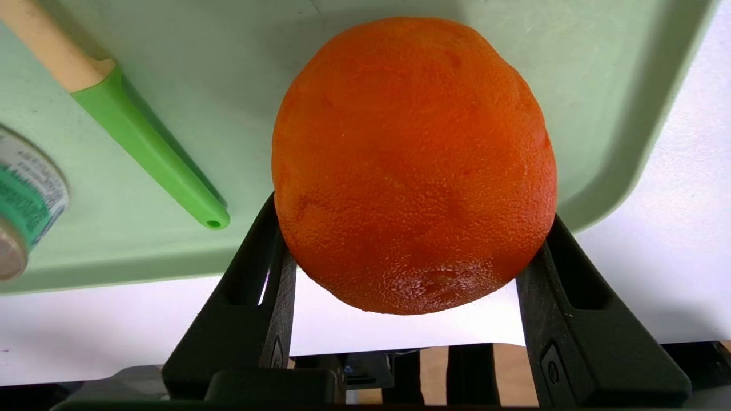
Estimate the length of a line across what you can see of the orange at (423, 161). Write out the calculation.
Real size ≈ 6.4 cm
Opposite edges: (275, 198), (545, 131)
Apparent size = sqrt((545 - 275)^2 + (198 - 131)^2) = 278 px
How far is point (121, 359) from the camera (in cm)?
31.4
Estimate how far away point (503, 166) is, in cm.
7.8
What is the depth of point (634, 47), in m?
0.118
